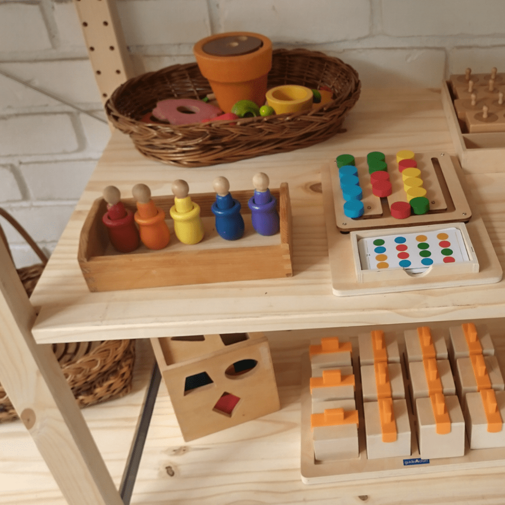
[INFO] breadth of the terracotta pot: 9.6 cm
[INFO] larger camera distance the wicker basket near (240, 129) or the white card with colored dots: the wicker basket
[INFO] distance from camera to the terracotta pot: 108.5 cm
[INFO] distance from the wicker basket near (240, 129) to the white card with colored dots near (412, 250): 26.7 cm
